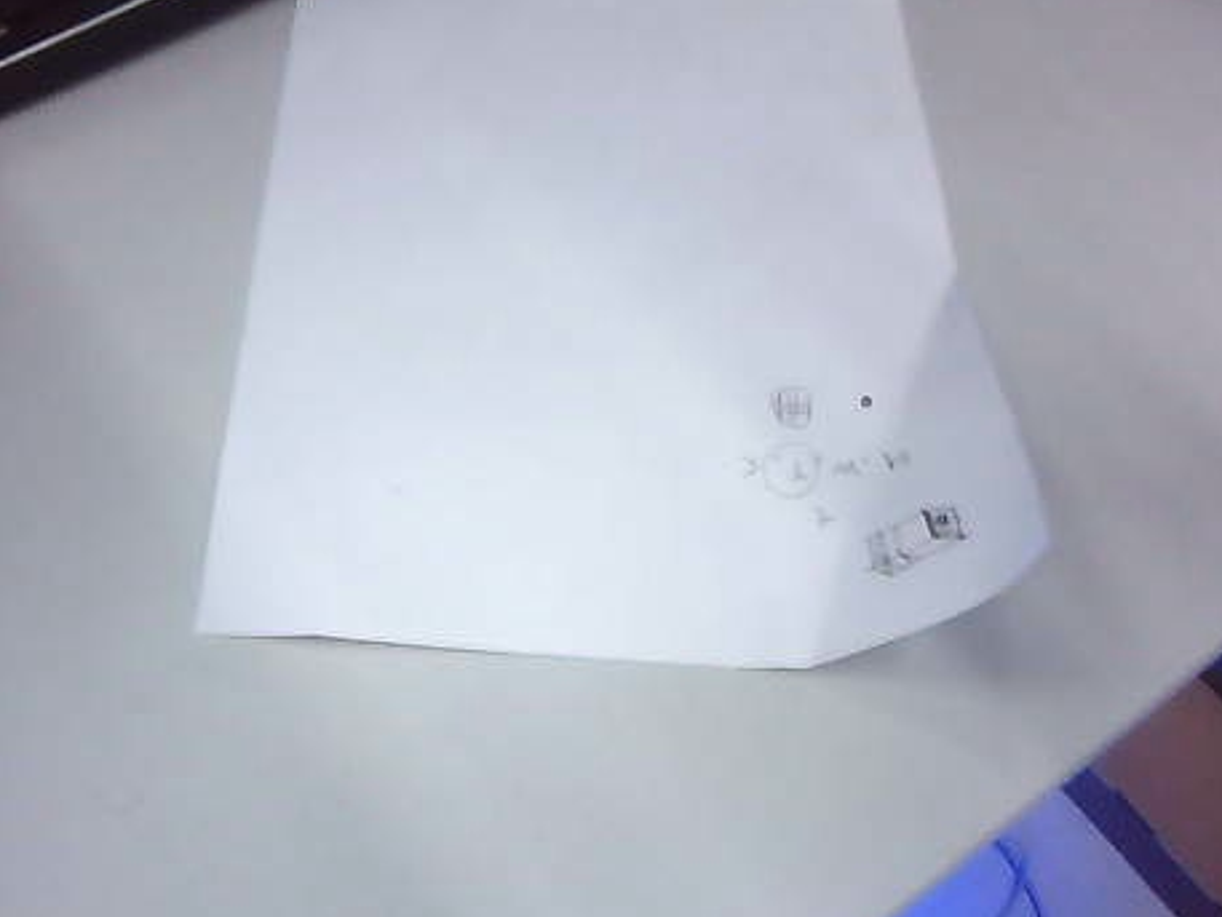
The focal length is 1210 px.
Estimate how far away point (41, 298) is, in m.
0.319
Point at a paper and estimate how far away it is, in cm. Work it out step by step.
Position in the image: (619, 372)
Endpoints: (250, 315), (969, 315)
Size in pixels = 969 - 250 = 719 px
Physical size ≈ 20.5 cm
Distance = focal length × physical size / size in pixels = 1210 × 20.5 / 719 = 34.5 cm
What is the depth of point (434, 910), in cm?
25.2
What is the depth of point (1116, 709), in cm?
29.5
